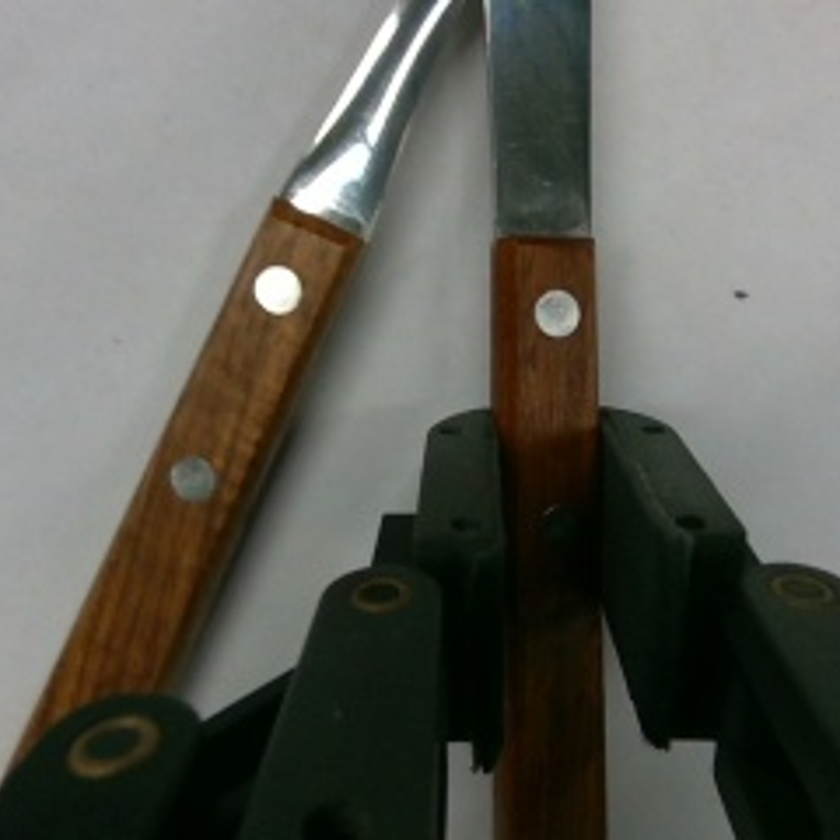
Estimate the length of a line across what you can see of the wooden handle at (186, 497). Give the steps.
Physical size: about 1.5 cm
Edges: (141, 477), (243, 524)
Apparent size = sqrt((243 - 141)^2 + (524 - 477)^2) = 112 px
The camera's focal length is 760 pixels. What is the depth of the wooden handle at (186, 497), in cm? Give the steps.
Distance = focal length * physical size / apparent size = 760 * 1.5 / 112 = 10.2 cm
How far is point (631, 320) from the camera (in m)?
0.11
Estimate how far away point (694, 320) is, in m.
0.11
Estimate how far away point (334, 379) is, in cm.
11.0
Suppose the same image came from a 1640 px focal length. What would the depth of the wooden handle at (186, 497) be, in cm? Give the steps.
Distance = focal length * physical size / apparent size = 1640 * 1.5 / 112 = 22.0 cm
